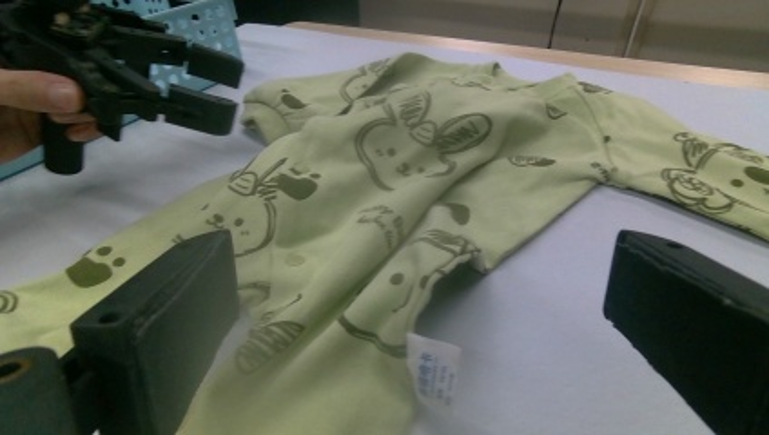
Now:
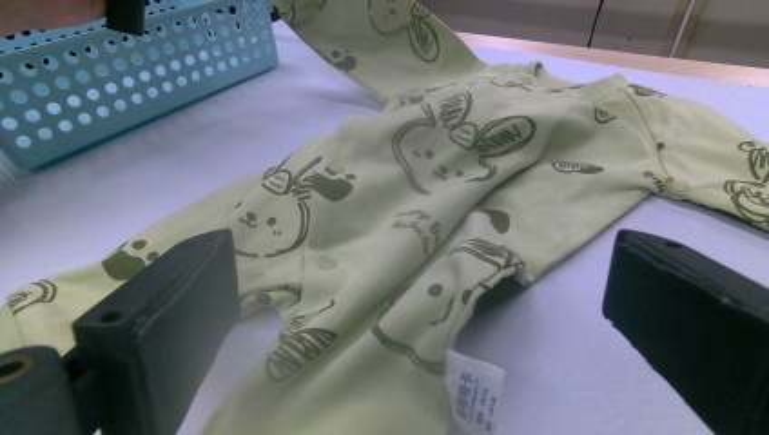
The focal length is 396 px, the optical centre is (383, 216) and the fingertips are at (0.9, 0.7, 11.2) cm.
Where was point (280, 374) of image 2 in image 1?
[249, 366]
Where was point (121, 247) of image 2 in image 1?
[85, 254]
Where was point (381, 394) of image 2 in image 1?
[349, 380]
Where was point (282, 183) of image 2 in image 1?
[248, 185]
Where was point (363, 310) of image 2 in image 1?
[330, 302]
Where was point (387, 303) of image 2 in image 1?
[353, 295]
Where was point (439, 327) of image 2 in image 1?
[401, 312]
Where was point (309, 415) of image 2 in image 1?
[281, 405]
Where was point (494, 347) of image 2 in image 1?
[453, 328]
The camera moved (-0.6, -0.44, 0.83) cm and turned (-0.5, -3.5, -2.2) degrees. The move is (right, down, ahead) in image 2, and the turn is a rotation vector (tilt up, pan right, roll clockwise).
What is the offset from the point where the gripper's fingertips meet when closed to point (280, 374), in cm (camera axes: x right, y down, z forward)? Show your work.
Match in image 1: (249, 366)
Lens distortion: small
Without the rotation = (249, 366) rotated by (0.5, 3.5, 2.2) degrees = (270, 355)
Parallax in y = 355 − 374 = -19 px
Pixels from centre = 355 − 216 = 139 px
Depth = (focal length × move down − pixels from centre × move ahead) / parallax = (396 × (-0.44) − 139 × 0.83) / (-19) = (-174.24 − 115.37) / (-19) = -289.61 / (-19) = 15.2 cm
Right of the camera = (x − centre x) × depth / focal length = (280 − 383) × 15.2 / 396 = -4.0 cm
Down from the camera = (y − centre y) × depth / focal length = (374 − 216) × 15.2 / 396 = 6.1 cm
From the fingertips = (right, down, depth) − fingertips = (-4.0, 6.1, 15.2) − (0.9, 0.7, 11.2) = (-4.9, 5.4, 4.0) cm
Between the fingers? no
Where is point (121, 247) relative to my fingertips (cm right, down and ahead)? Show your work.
Match in image 1: (85, 254)
Lens distortion: small
Without the rotation = (85, 254) rotated by (0.5, 3.5, 2.2) degrees = (120, 238)
Parallax in y = 238 − 247 = -9 px, too small to triangulate
Estimated depth ≈ 22.6 cm
Right of the camera ≈ -15.2 cm
Down from the camera ≈ 1.8 cm
From the fingertips = (right, down, depth) − fingertips = (-15.2, 1.8, 22.6) − (0.9, 0.7, 11.2) = (-16.1, 1.1, 11.4) cm
Between the fingers? no
